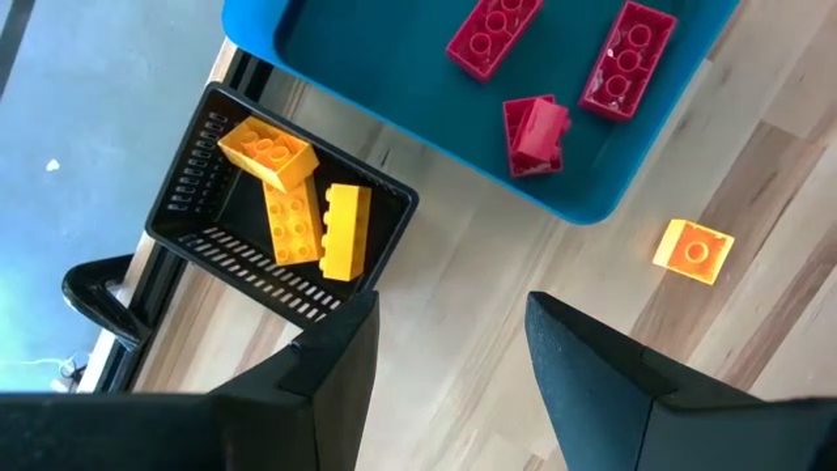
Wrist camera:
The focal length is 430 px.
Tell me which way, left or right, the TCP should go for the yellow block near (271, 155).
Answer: left
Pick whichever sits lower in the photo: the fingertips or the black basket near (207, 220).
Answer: the fingertips
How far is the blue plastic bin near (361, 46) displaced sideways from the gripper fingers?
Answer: left: 5.4cm
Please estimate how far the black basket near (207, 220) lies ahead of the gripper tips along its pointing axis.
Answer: around 20.9cm
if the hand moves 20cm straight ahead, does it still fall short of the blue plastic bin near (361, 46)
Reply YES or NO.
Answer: YES
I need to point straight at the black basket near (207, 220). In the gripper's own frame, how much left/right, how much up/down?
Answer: left: 17.4cm, then down: 4.0cm
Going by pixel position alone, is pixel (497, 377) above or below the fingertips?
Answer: below
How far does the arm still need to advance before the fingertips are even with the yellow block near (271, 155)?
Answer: around 18.6cm
